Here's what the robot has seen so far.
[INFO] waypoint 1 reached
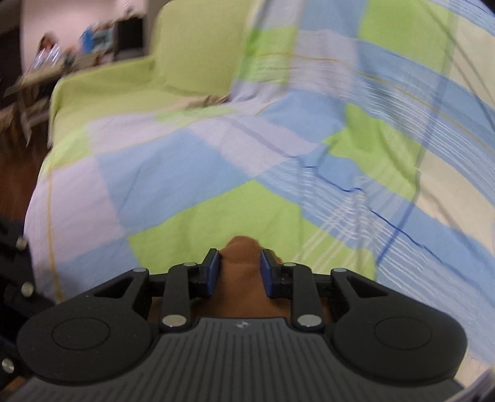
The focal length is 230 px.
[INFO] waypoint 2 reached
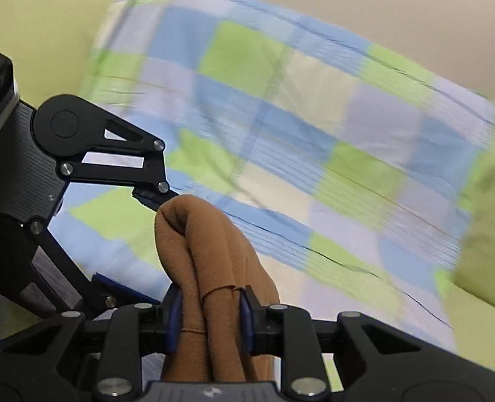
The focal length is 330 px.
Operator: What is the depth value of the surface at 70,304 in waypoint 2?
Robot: About 15.2 centimeters.
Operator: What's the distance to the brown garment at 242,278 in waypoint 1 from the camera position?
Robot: About 11.8 centimeters.
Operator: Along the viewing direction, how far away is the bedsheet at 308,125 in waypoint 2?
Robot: About 70.3 centimeters.
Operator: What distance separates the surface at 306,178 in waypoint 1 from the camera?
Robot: About 24.4 centimeters.
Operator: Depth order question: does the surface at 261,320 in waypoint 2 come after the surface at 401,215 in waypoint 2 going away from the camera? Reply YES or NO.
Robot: NO.
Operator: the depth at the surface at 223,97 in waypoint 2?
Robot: About 71.6 centimeters.
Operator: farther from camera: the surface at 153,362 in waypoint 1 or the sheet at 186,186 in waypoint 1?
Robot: The sheet at 186,186 in waypoint 1.
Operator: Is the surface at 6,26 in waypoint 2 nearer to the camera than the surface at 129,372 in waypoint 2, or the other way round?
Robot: The surface at 129,372 in waypoint 2.
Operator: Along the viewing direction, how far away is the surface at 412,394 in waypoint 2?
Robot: About 5.1 centimeters.
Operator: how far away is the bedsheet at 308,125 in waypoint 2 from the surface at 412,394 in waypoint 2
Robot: About 68.9 centimeters.
